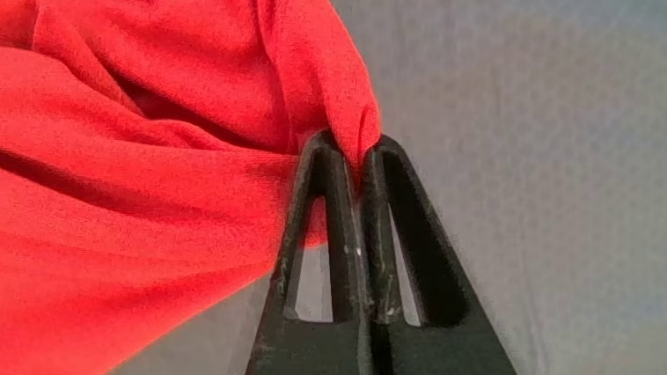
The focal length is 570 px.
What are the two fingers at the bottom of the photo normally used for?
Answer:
They are normally used for gripping and holding things.
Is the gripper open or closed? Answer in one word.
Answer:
Closed
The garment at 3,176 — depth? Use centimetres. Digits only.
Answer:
14.1
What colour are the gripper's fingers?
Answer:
The gripper's fingers are black.
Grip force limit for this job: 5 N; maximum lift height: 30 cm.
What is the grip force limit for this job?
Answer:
The grip force limit is 5 N.
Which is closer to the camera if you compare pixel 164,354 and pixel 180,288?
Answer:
pixel 180,288
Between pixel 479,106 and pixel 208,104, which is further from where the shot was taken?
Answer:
pixel 479,106
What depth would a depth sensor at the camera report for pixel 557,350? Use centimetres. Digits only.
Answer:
29.2
